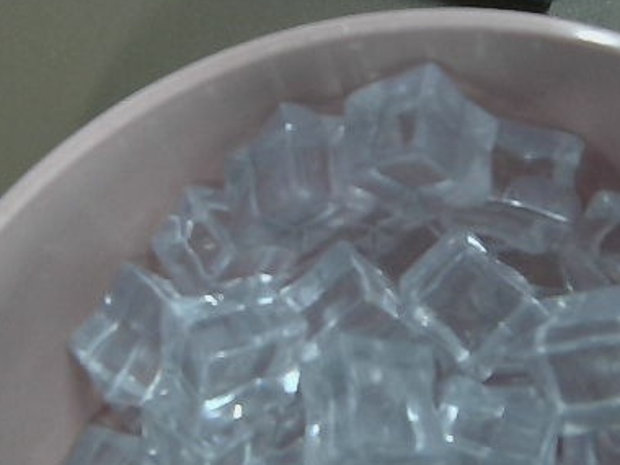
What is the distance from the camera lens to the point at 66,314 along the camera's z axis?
0.16 meters

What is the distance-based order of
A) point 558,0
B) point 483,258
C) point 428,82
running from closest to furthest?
point 428,82
point 483,258
point 558,0

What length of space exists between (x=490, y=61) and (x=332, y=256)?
5.4 centimetres

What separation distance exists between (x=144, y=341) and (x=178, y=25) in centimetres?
10.3

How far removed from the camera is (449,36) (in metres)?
0.13

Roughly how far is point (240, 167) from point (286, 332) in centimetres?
3.7

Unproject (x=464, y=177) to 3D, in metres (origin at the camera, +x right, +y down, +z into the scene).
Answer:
(0.031, -0.011, 0.150)

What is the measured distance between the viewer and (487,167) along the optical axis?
0.15 m

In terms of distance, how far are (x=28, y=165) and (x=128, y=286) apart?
0.08 meters

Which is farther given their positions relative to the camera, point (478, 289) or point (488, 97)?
point (478, 289)

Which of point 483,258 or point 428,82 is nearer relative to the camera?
point 428,82

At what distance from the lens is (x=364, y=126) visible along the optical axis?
14.5 cm

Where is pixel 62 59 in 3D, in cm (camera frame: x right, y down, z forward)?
(-7.4, -5.2, 22.4)

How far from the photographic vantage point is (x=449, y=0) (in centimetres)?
22.3

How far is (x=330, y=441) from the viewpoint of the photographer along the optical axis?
6.18 inches

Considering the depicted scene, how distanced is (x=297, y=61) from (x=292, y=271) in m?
0.05

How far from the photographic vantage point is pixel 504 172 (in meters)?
0.15

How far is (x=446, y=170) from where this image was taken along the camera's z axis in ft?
0.49

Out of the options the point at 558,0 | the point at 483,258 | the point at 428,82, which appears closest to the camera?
the point at 428,82

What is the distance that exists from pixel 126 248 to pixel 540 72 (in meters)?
0.09

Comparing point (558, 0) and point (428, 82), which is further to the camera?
point (558, 0)

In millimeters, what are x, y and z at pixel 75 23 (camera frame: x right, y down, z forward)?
(-70, -63, 225)

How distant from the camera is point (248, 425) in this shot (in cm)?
16.4
